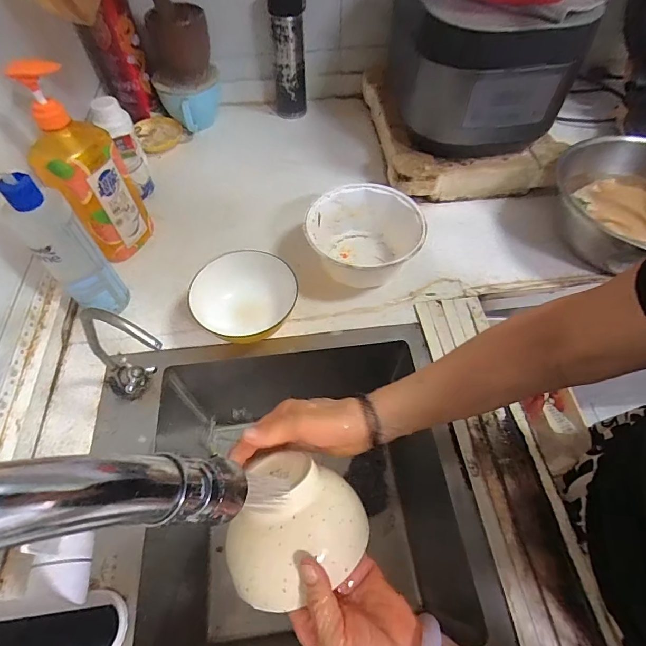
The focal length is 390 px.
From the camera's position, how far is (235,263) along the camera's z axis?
0.518m

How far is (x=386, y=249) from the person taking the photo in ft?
2.008

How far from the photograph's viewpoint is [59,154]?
50.1 centimetres

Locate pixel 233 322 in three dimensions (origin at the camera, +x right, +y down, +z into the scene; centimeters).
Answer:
(-12.3, 0.0, 53.4)

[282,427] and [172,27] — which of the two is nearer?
[282,427]

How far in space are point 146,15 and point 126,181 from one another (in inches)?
13.52

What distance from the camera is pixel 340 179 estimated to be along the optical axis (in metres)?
0.752

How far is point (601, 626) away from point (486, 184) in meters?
0.592

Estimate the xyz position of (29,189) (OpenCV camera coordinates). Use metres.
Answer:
(-0.308, -0.140, 0.407)

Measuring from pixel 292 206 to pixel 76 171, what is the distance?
311 millimetres

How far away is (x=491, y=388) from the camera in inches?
13.37

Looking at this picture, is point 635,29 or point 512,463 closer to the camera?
point 512,463

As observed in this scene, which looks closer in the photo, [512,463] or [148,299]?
[512,463]

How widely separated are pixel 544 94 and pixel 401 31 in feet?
1.189

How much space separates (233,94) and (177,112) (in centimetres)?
15.6

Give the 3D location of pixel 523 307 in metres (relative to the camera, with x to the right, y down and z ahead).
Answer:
(0.317, -0.024, 0.614)

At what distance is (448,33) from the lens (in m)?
0.507

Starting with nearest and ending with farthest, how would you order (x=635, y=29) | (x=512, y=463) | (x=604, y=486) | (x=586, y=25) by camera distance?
(x=604, y=486) < (x=512, y=463) < (x=586, y=25) < (x=635, y=29)

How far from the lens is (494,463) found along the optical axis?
444mm

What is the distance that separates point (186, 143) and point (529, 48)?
24.01 inches

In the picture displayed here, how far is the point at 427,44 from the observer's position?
517mm

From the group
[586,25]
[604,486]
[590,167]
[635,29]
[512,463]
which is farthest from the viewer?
[635,29]

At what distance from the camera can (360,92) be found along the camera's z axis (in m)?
0.844
